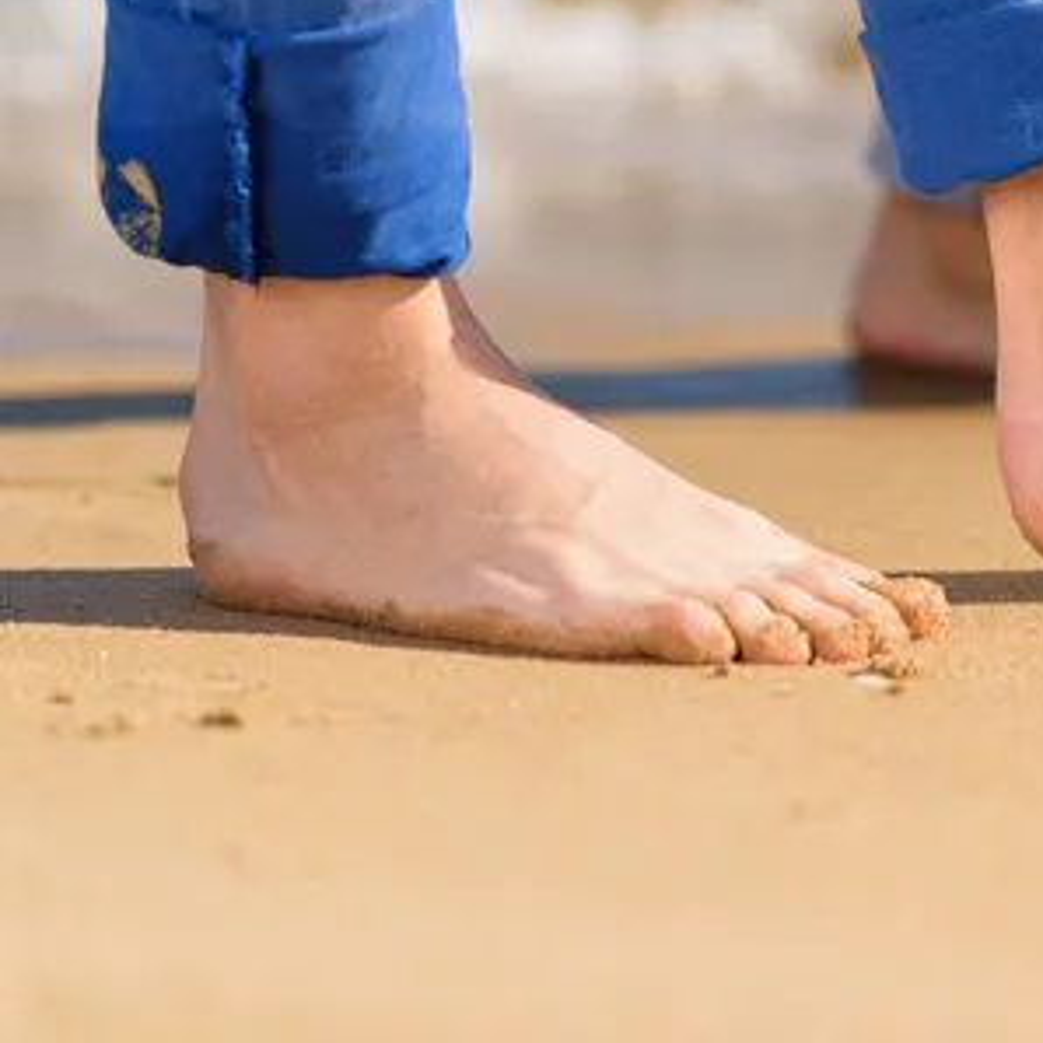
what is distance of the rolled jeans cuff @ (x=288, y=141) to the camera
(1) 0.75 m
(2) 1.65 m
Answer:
2
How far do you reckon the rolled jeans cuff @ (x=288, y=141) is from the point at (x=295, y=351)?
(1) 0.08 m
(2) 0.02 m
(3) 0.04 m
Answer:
1
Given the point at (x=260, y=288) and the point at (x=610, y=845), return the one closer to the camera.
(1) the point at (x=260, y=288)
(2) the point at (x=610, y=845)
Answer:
2
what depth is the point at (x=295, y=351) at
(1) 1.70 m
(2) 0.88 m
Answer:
1
